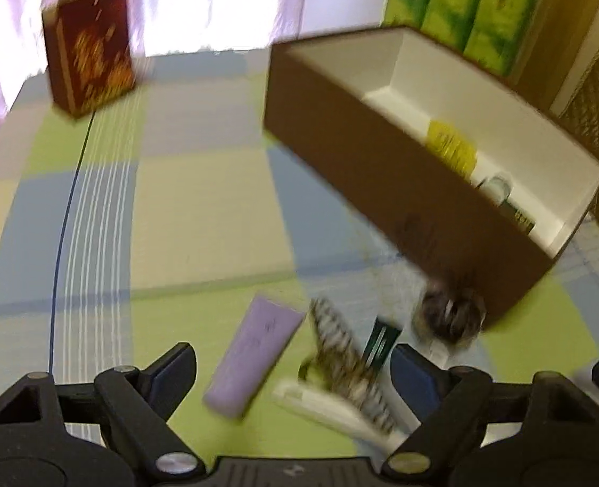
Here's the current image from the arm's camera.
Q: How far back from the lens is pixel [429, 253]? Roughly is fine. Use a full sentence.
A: Looking through the camera, pixel [429, 253] is about 0.35 meters away.
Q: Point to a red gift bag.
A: [92, 55]
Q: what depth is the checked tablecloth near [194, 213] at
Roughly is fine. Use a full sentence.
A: The depth of the checked tablecloth near [194, 213] is 0.37 meters.
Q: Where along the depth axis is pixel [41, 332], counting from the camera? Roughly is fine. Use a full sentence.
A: The depth of pixel [41, 332] is 0.27 meters.
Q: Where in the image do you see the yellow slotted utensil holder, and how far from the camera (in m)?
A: I don't see a yellow slotted utensil holder.
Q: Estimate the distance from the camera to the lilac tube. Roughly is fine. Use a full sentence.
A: The camera is separated from the lilac tube by 0.27 meters.
